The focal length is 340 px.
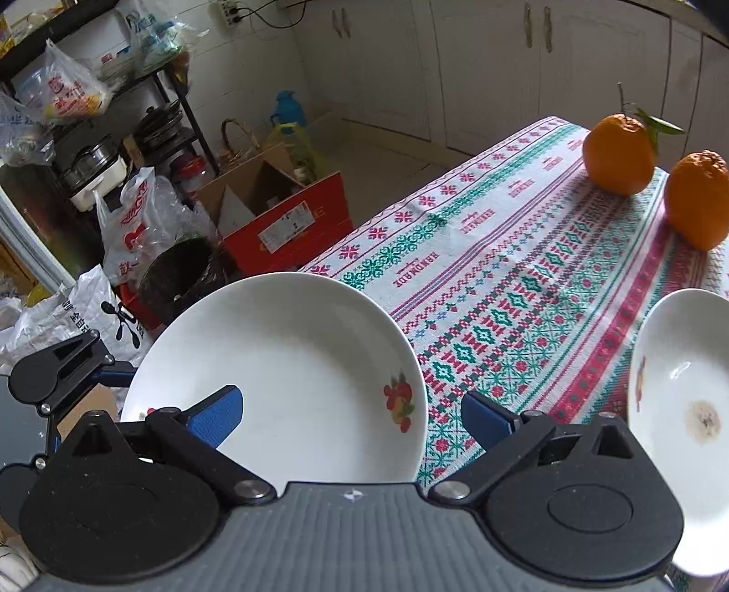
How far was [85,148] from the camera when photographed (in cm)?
83.4

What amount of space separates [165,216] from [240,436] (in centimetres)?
97.0

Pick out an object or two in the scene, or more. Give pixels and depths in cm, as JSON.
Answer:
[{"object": "red carton", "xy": [292, 223], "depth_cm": 74.2}]

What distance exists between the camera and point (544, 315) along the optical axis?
193mm

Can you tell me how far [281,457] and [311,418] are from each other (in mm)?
29

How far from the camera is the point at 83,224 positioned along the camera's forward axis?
97.2cm

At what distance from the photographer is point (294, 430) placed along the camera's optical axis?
0.18 metres

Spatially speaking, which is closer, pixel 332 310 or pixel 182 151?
pixel 332 310

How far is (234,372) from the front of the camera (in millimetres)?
208

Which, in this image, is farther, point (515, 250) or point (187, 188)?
point (187, 188)

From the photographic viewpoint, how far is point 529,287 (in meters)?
0.21

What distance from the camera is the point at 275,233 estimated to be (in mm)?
733

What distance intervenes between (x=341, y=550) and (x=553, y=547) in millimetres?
34

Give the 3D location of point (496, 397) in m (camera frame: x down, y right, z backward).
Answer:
(0.047, 0.079, -0.171)

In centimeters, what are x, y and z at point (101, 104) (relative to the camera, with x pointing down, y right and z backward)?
(-63.1, -76.2, -66.6)

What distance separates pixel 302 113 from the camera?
136.0cm

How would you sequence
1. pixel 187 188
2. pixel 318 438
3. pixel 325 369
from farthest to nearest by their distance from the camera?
pixel 187 188 → pixel 325 369 → pixel 318 438

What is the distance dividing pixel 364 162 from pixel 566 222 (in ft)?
4.38
